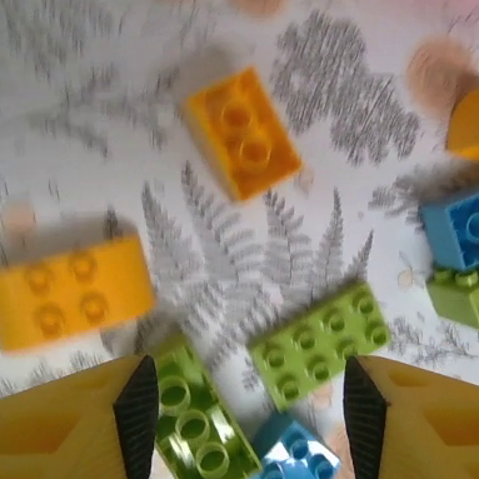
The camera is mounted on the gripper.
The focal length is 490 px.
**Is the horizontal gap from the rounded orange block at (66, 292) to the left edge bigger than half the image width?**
no

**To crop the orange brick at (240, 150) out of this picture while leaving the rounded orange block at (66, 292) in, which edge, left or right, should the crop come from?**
right

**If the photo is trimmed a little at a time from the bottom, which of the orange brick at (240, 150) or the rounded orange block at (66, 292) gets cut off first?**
the rounded orange block

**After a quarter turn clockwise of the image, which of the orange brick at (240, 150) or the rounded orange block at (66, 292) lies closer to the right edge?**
the orange brick

